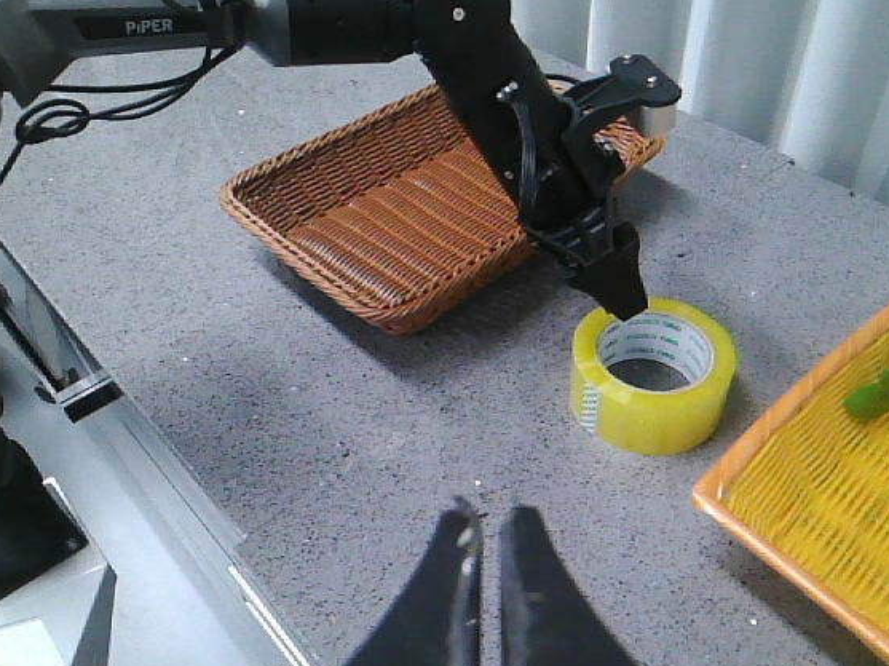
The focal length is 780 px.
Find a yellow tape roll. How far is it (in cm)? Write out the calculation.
Position in the image: (632, 417)
Edge pixels: (571, 371), (729, 380)
Span in the image = √((729 − 571)² + (380 − 371)²) = 158 px
Real span ≈ 10.4 cm
Distance = focal length × real span / span in the image = 780 × 10.4 / 158 = 51.3 cm
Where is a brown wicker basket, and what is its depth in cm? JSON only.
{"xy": [388, 213], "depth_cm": 72.8}
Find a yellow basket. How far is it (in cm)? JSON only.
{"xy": [867, 513], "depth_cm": 48.9}
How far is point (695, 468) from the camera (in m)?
0.529
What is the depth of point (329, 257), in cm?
68.6
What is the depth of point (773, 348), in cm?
60.5
